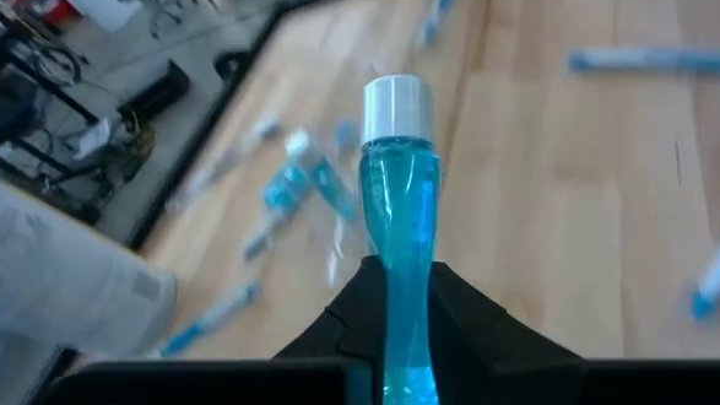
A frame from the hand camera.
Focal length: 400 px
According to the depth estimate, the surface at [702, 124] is 274 mm from the camera.
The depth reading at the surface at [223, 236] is 458 mm.
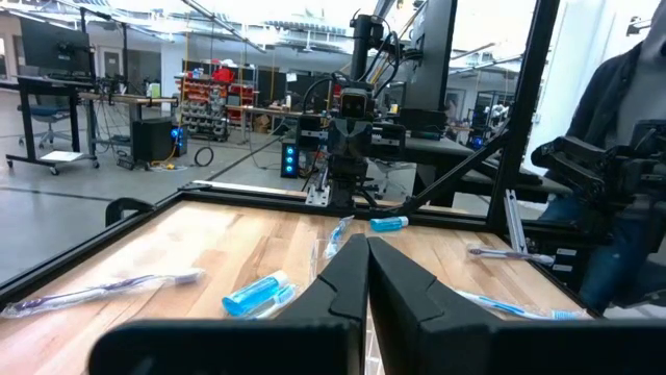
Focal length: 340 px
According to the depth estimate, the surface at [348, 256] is 88 mm from the camera.
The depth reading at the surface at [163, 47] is 3873 mm.
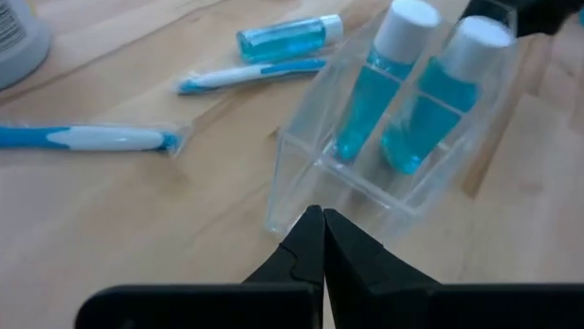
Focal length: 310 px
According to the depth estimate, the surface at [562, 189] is 216 mm from the camera.
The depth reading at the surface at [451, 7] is 358 mm.
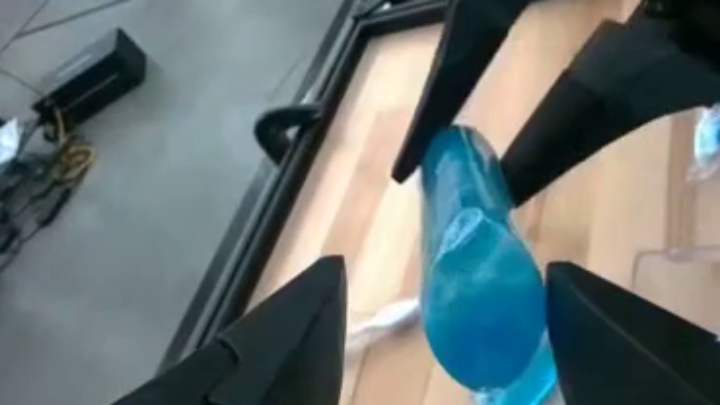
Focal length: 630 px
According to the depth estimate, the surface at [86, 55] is 3202 mm from the camera.
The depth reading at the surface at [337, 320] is 95 mm.
